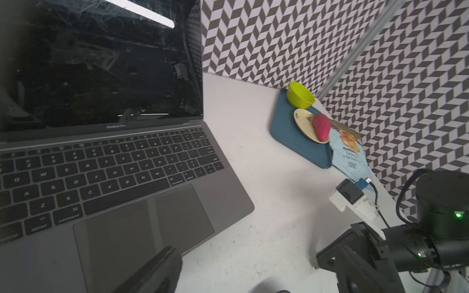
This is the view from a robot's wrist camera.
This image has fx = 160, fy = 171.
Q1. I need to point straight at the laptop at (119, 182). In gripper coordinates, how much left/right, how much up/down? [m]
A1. left: 0.176 m, then down: 0.054 m

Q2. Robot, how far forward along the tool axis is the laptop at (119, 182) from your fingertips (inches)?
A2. 5.1 in

